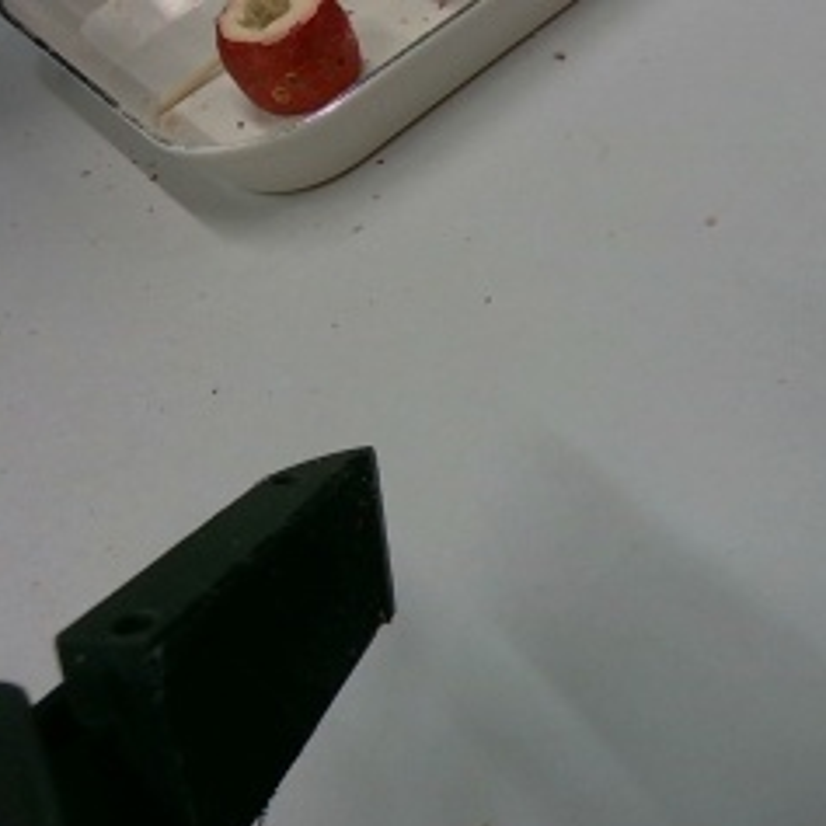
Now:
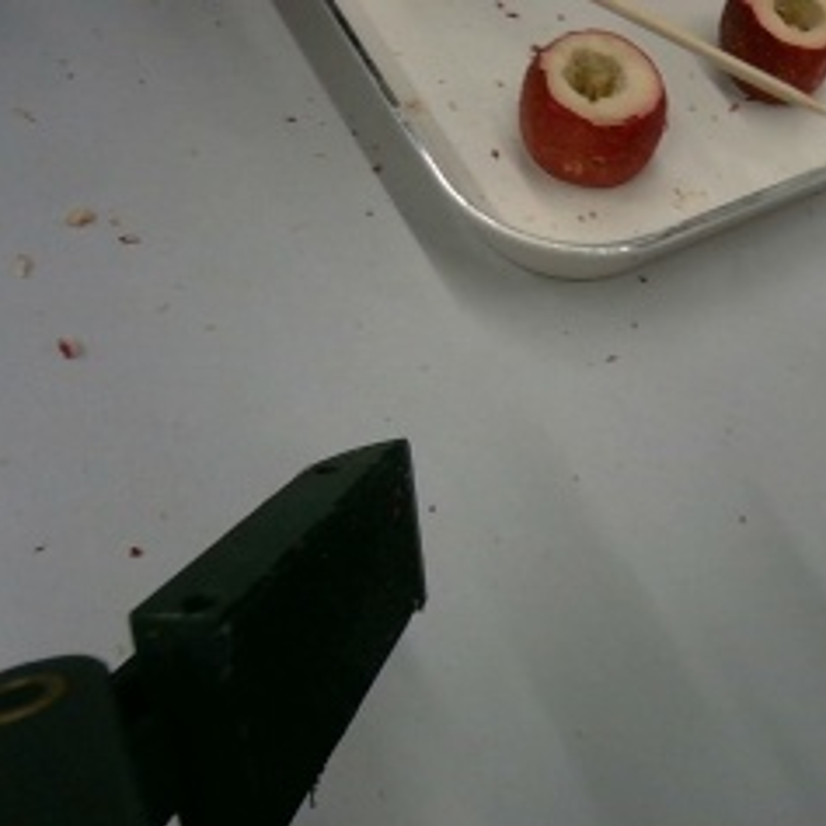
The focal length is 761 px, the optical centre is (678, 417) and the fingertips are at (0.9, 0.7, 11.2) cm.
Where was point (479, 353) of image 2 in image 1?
[246, 268]
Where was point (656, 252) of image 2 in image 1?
[377, 129]
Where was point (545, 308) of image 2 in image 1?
[297, 215]
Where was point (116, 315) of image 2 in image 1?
out of view
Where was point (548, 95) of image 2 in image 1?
[224, 39]
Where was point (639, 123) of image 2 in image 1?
[305, 28]
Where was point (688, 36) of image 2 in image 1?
out of view
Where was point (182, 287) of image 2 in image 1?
[10, 315]
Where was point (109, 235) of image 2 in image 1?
out of view
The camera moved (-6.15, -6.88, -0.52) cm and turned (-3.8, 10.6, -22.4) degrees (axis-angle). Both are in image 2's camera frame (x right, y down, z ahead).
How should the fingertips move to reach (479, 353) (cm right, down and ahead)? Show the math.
Match in image 1: (246, 268)
Lens distortion: small
Without the rotation = (246, 268) rotated by (3.8, -10.6, 22.4) degrees = (145, -15)
Parallax in y = -15 - 353 = -368 px
Pixels from centre = -15 - 417 = -432 px
Depth = (focal length × move down - pixels from centre × move ahead) / parallax = (761 × (-6.88) - (-432) × (-0.52)) / (-368) = (-5235.68 - 224.64) / (-368) = -5460.32 / (-368) = 14.8 cm
Right of the camera = (x - centre x) × depth / focal length = (479 - 678) × 14.8 / 761 = -3.9 cm
Down from the camera = (y - centre y) × depth / focal length = (353 - 417) × 14.8 / 761 = -1.2 cm
Offset = (right, down, depth) - fingertips = (-3.9, -1.2, 14.8) - (0.9, 0.7, 11.2) = (-4.8, -1.9, 3.6) cm
If I closed now, would that point be between the fingertips? no
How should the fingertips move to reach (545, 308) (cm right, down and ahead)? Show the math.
Match in image 1: (297, 215)
Lens distortion: small
Without the rotation = (297, 215) rotated by (3.8, -10.6, 22.4) degrees = (228, -44)
Parallax in y = -44 - 308 = -352 px
Pixels from centre = -44 - 417 = -461 px
Depth = (focal length × move down - pixels from centre × move ahead) / parallax = (761 × (-6.88) - (-461) × (-0.52)) / (-352) = (-5235.68 - 239.72) / (-352) = -5475.4 / (-352) = 15.6 cm
Right of the camera = (x - centre x) × depth / focal length = (545 - 678) × 15.6 / 761 = -2.7 cm
Down from the camera = (y - centre y) × depth / focal length = (308 - 417) × 15.6 / 761 = -2.2 cm
Offset = (right, down, depth) - fingertips = (-2.7, -2.2, 15.6) - (0.9, 0.7, 11.2) = (-3.6, -2.9, 4.4) cm
If I closed now, would that point be between the fingertips? no
